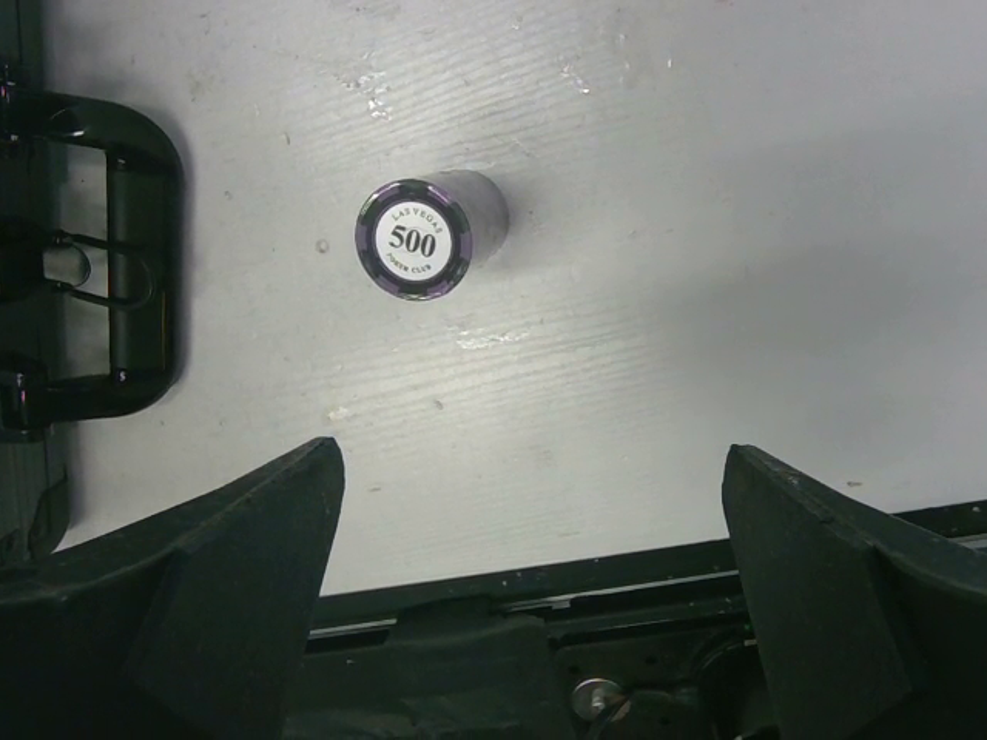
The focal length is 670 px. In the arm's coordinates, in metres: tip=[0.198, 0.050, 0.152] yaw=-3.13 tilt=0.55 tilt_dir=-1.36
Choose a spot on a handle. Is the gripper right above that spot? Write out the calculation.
Handle: at (65, 119)
Going straight down, the gripper lands at: (576, 298)
Error right in the picture ≈ -0.195 m
Error up in the picture ≈ 0.073 m
Picture right, in the arm's axes = (cos(yaw), sin(yaw)) = (cos(-3.13), sin(-3.13)) = (-1.000, -0.012)
Picture up, in the arm's axes = (-sin(yaw), cos(yaw)) = (0.012, -1.000)
Move = error right · picture right + error up · picture up = -0.195 · (-1.000, -0.012) + 0.073 · (0.012, -1.000) = (0.196, -0.071) m
New position = tip + move = (0.198, 0.050) + (0.196, -0.071) = (0.394, -0.021) m
Length of the move = √(0.196² + (-0.071)²) = 0.208 m
Lined up (within 0.02 m)? 0.208 ≥ 0.02, so no
